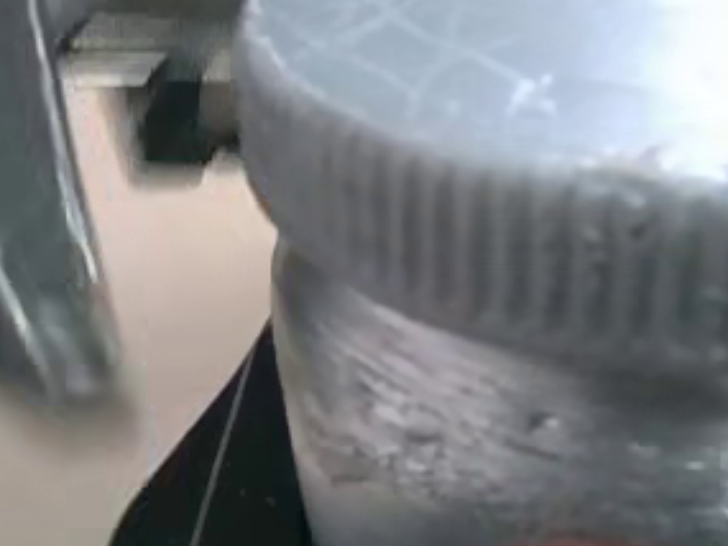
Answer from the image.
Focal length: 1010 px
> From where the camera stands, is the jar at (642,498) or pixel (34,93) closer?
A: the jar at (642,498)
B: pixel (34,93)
A: the jar at (642,498)
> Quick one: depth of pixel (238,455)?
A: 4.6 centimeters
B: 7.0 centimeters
B: 7.0 centimeters
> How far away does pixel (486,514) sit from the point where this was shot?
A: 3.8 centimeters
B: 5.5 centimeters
B: 5.5 centimeters
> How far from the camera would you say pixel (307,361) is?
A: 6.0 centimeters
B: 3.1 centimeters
A: 6.0 centimeters
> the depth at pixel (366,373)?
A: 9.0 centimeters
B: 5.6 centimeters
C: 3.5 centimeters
B: 5.6 centimeters
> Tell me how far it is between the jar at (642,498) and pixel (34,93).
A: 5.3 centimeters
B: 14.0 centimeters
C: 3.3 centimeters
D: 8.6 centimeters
A: 5.3 centimeters
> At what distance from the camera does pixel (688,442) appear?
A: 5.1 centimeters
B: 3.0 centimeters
A: 5.1 centimeters
